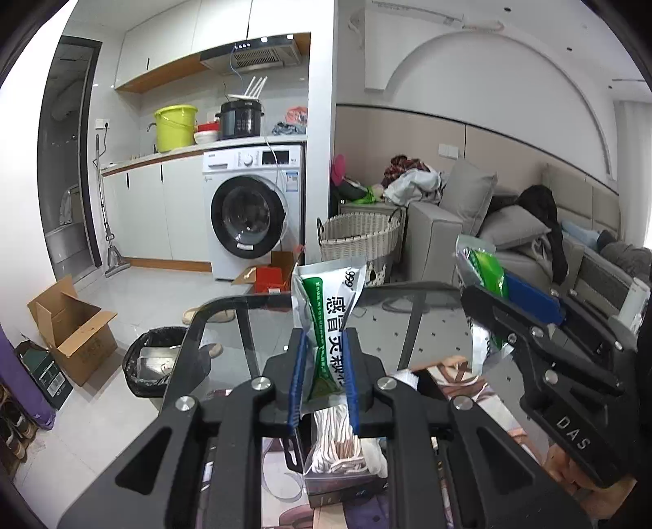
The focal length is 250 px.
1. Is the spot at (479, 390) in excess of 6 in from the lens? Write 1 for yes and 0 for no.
1
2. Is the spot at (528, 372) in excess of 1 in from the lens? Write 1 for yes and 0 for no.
1
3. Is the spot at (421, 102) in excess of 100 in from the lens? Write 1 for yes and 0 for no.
0
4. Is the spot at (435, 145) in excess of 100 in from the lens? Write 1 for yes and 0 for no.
0
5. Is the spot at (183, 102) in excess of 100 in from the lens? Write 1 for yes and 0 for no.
0
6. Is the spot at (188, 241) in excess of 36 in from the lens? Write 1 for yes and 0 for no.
1
